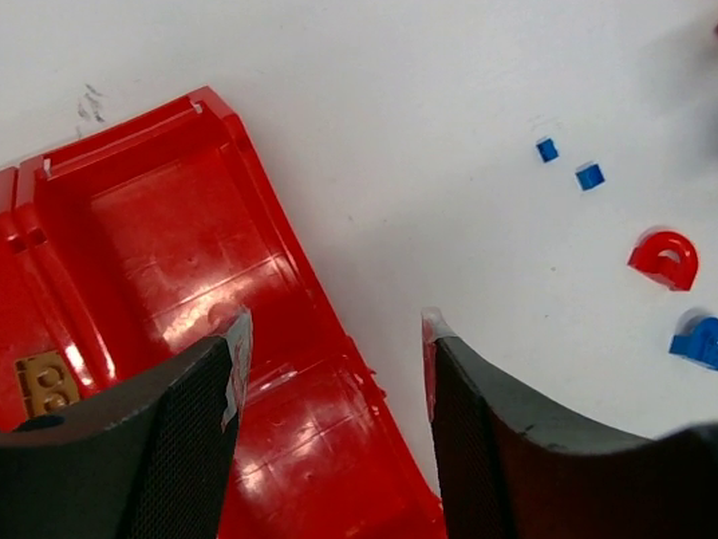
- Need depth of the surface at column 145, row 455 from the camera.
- 7.9 centimetres
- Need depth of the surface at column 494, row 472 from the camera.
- 7.8 centimetres
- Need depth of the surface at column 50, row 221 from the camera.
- 26.6 centimetres
